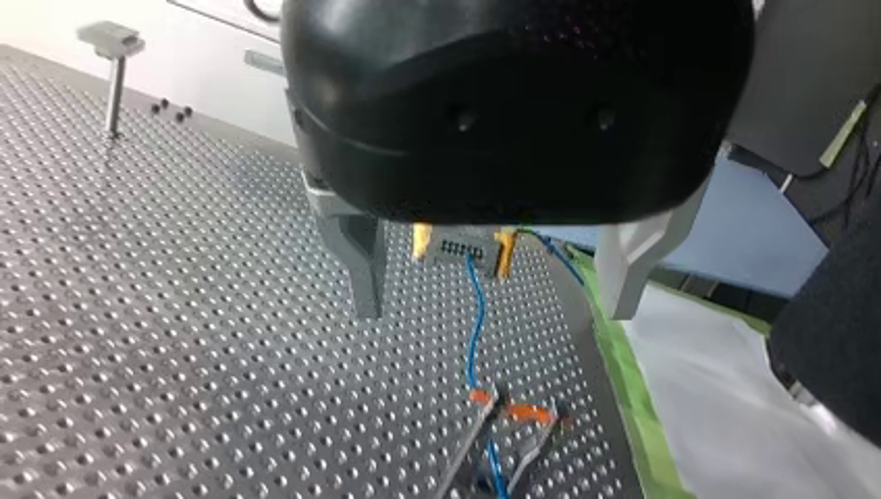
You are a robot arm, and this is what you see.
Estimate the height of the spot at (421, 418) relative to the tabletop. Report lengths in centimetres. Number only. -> 0.0
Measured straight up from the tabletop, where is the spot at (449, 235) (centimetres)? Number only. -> 14.2
